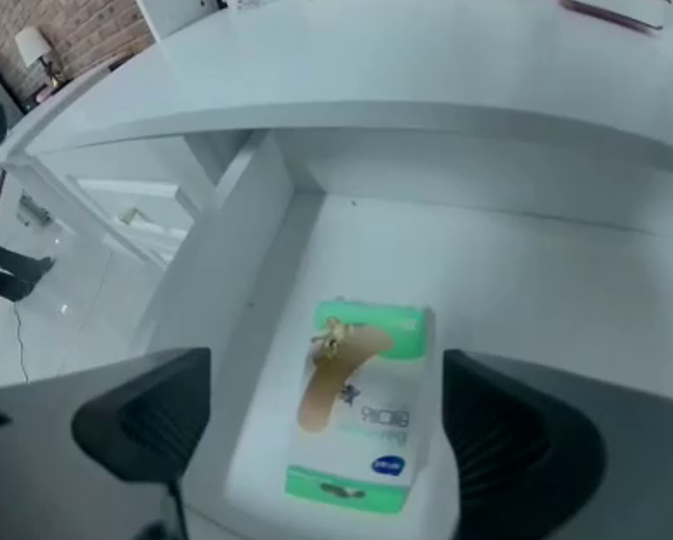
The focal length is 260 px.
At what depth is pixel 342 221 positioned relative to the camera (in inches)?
9.09

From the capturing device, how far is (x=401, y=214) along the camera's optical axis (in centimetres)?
22.5

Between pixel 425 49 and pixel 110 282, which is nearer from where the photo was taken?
pixel 425 49

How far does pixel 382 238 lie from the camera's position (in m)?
0.216

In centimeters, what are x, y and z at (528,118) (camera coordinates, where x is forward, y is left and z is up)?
(8.7, -8.4, 6.1)

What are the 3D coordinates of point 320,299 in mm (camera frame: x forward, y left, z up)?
(199, 12, -23)

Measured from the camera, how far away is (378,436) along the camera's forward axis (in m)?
0.140

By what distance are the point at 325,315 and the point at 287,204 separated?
0.123 m

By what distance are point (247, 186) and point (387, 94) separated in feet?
0.391

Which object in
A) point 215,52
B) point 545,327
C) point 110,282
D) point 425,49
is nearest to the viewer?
point 425,49

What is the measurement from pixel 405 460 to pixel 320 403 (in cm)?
5.8

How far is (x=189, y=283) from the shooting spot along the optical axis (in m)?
0.144

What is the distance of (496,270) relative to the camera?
0.613 ft

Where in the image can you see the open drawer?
(571, 276)

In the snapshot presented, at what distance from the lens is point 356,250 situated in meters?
0.215

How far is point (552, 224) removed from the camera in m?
0.194

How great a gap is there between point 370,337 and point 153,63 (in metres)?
0.426

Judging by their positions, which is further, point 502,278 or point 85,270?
point 85,270
